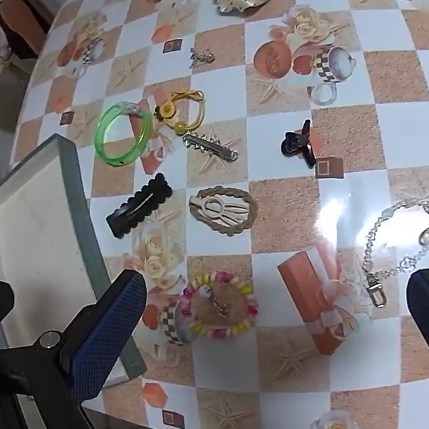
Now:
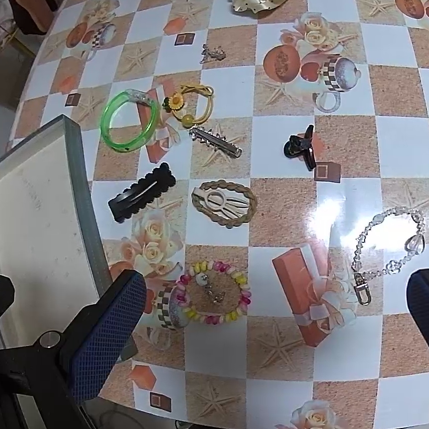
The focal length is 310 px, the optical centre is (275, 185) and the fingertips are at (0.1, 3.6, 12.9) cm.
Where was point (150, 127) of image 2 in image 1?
[143, 138]
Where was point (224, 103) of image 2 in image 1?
[216, 107]
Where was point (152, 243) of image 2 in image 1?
[153, 257]
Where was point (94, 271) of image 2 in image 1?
[95, 289]
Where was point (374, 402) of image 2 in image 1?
[397, 408]
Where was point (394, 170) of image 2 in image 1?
[400, 160]
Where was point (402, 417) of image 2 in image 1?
[427, 422]
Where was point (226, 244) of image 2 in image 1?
[229, 253]
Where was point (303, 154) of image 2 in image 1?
[301, 152]
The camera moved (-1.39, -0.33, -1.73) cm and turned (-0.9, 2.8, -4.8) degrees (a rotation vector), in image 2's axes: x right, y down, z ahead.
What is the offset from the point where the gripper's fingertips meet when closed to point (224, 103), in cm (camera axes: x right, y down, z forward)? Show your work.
Match in image 1: (216, 107)
Lens distortion: small
Without the rotation = (216, 107) rotated by (0.9, -2.8, 4.8) degrees = (207, 96)
Parallax in x = 207 - 224 = -17 px
Pixels from centre = 207 - 275 = -68 px
Depth = (focal length · move right - pixels from centre · move ahead) / parallax = (310 · (-1.39) - (-68) · (-1.73)) / (-17) = (-430.9 - 117.64) / (-17) = -548.54 / (-17) = 32.3 cm
Right of the camera ≈ -5.5 cm
Down from the camera ≈ -8.8 cm
Offset = (right, down, depth) - fingertips = (-5.5, -8.8, 32.3) - (0.1, 3.6, 12.9) = (-5.6, -12.4, 19.4) cm
Between the fingers? no
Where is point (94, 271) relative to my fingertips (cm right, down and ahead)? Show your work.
Match in image 1: (95, 289)
Lens distortion: too large to triangulate
Depth ≈ 26.6 cm
Right of the camera ≈ -18.3 cm
Down from the camera ≈ 8.8 cm
Offset = (right, down, depth) - fingertips = (-18.3, 8.8, 26.6) - (0.1, 3.6, 12.9) = (-18.4, 5.2, 13.7) cm
Between the fingers? no
